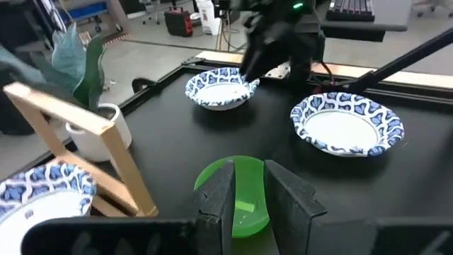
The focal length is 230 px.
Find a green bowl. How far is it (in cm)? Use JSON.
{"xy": [250, 220], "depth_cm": 32.0}
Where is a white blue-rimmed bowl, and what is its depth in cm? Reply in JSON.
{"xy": [350, 126], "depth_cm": 45.3}
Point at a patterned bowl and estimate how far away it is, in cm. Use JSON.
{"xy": [47, 193], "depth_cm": 35.1}
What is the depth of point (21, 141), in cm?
202.3
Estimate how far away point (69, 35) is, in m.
0.401
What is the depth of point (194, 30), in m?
4.381
